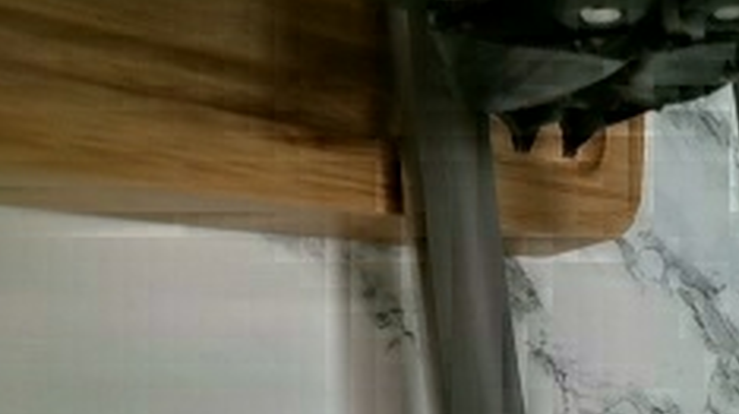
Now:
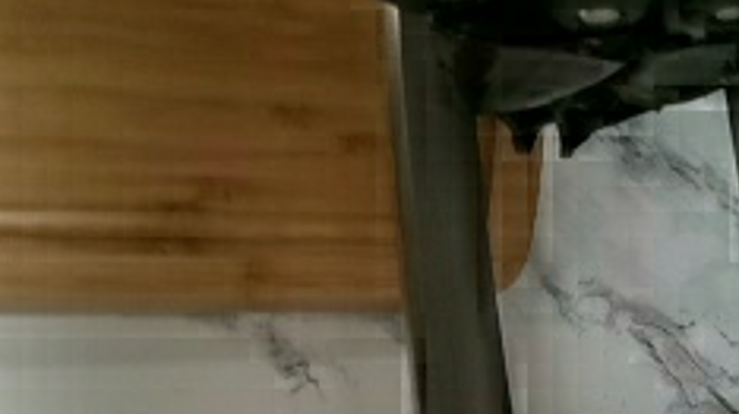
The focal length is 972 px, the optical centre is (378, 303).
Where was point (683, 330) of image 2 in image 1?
[717, 293]
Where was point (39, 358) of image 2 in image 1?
[77, 281]
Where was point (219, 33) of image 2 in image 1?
out of view
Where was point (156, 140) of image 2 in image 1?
out of view
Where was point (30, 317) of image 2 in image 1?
[62, 214]
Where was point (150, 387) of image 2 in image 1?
[227, 333]
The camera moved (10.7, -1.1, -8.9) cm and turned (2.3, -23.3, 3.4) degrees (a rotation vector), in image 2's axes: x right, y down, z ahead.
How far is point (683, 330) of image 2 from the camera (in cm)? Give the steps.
Match in image 1: (717, 293)
Lens distortion: small
Without the rotation = (717, 293) rotated by (-2.3, 23.3, -3.4) degrees = (1269, 295)
Disparity in x = 1269 - 683 = 586 px
Pixels from centre = 1269 - 378 = 891 px
Depth = (focal length * move right - pixels from centre * move ahead) / disparity = (972 * 10.7 - 891 * (-8.9)) / 586 = (10400.4 - (-7929.9)) / 586 = 18330.3 / 586 = 31.3 cm
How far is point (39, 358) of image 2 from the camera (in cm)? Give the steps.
Match in image 1: (77, 281)
Lens distortion: small
Without the rotation = (77, 281) rotated by (-2.3, 23.3, -3.4) degrees = (482, 326)
Disparity in x = 482 - 39 = 443 px
Pixels from centre = 482 - 378 = 104 px
Depth = (focal length * move right - pixels from centre * move ahead) / disparity = (972 * 10.7 - 104 * (-8.9)) / 443 = (10400.4 - (-925.6)) / 443 = 11326 / 443 = 25.6 cm
